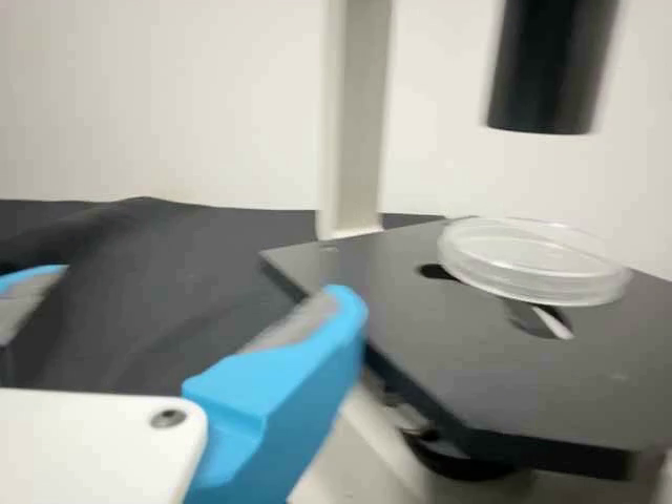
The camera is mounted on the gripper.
From the lens, the stage located at x=504, y=368 is about 15.8 cm away.
From the lens, pixel x=403, y=143 is about 87.9 cm away.
The z-distance from the camera to pixel x=56, y=256 is 61.3 cm.
Along the viewing axis, pixel x=38, y=130 lies beyond pixel x=564, y=255 by 73.1 cm.
The direct distance between pixel x=18, y=100 and the stage located at x=504, y=368 works out to 110.4 cm.
Along the camera's viewing axis, pixel x=293, y=86 is 89.0 cm out.
The camera is separated from pixel x=18, y=100 by 94.0 cm.
The distance separating pixel x=403, y=143 and pixel x=564, y=255 is roughly 68.1 cm.
